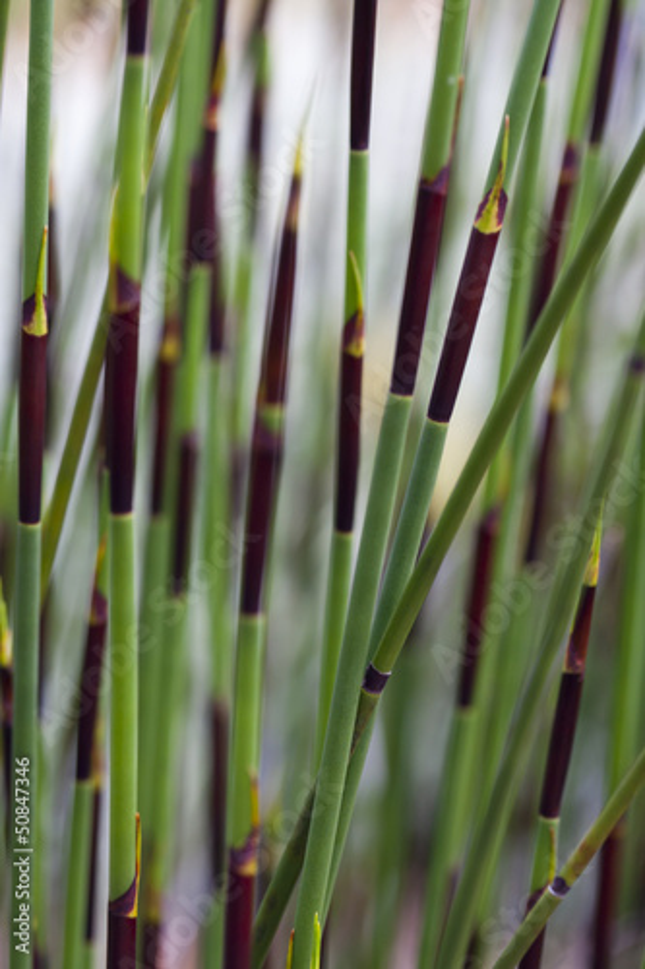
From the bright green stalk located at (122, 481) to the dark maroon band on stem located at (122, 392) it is 17 mm.
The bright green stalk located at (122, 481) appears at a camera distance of 310 mm.
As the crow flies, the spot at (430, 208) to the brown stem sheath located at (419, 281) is 14 mm.
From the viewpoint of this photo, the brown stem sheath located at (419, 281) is 309 mm away.
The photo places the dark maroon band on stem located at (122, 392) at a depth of 307 mm.
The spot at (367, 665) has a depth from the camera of 315 mm.
